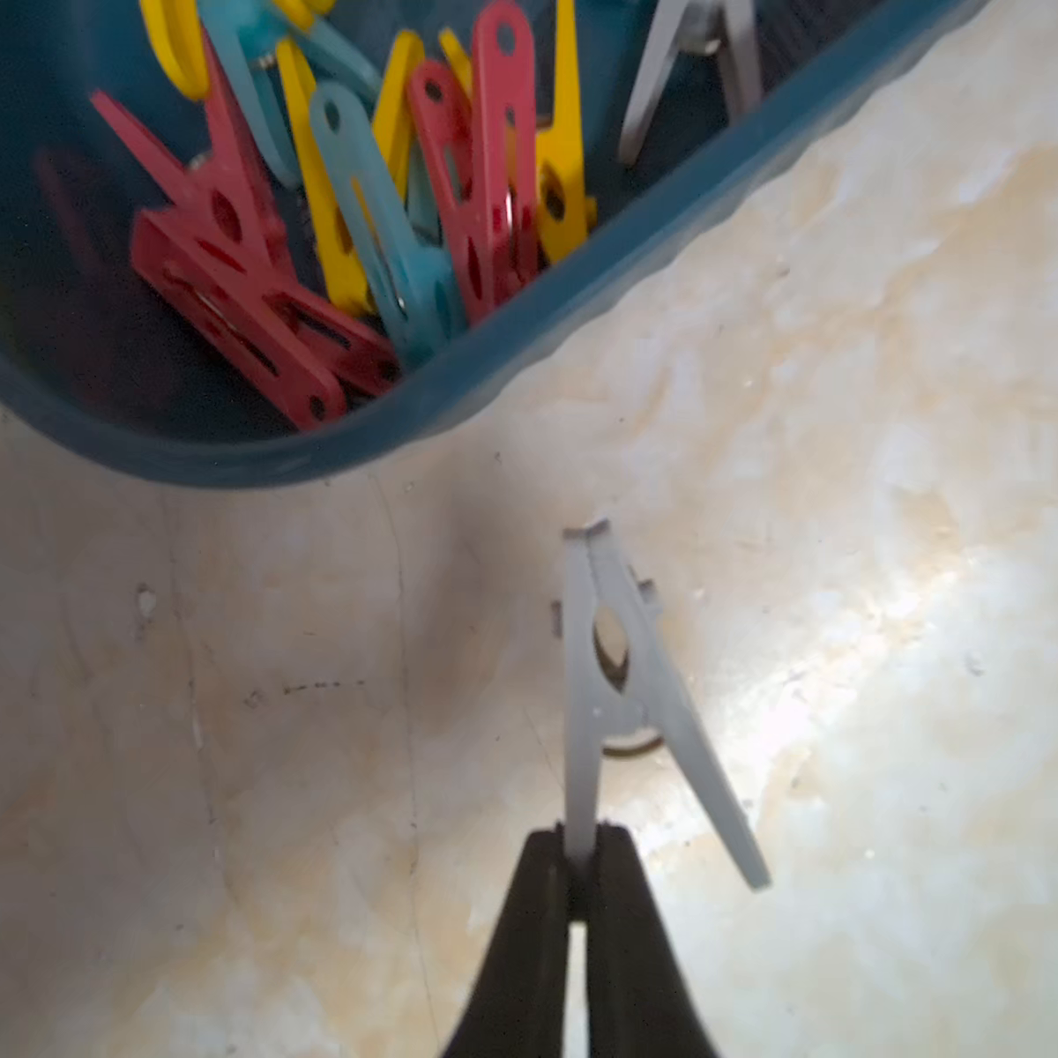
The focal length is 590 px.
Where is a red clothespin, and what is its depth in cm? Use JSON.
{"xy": [479, 137], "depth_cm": 11.5}
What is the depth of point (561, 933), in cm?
7.2
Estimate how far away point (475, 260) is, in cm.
12.3
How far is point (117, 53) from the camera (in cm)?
13.6
